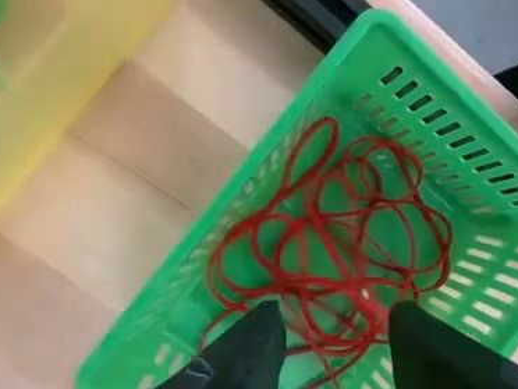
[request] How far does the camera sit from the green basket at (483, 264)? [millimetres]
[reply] It's 192 millimetres away.
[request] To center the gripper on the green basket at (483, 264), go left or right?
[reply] Right!
